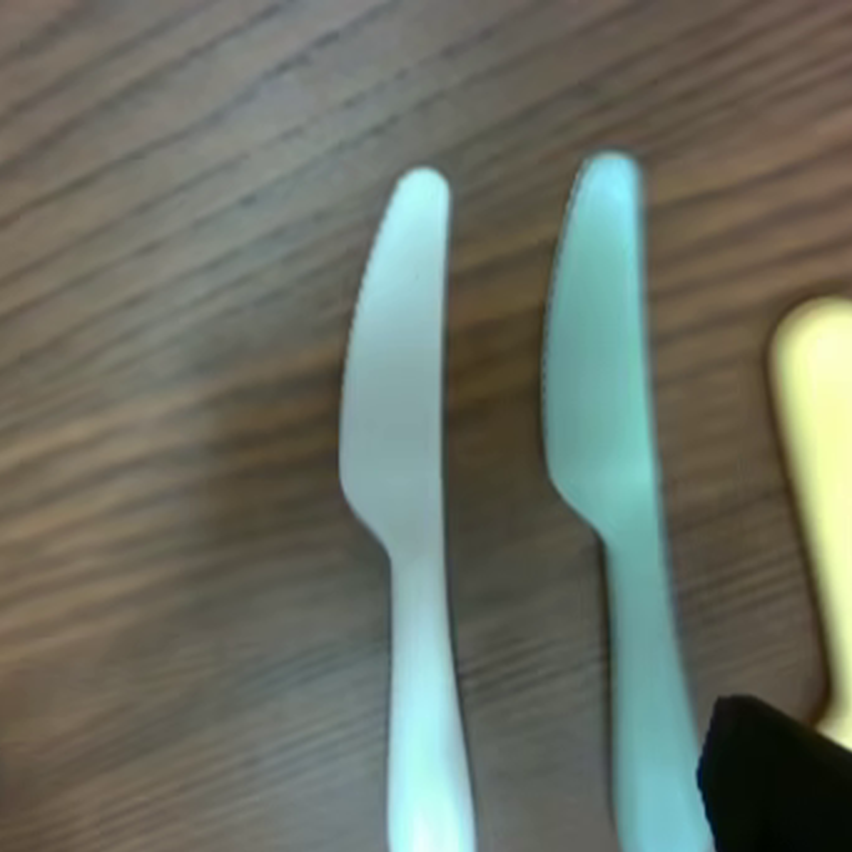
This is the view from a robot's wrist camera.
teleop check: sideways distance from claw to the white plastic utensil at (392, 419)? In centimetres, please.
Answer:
Right by 1.3 cm.
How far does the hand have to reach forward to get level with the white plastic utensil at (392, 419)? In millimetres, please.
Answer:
95 mm.
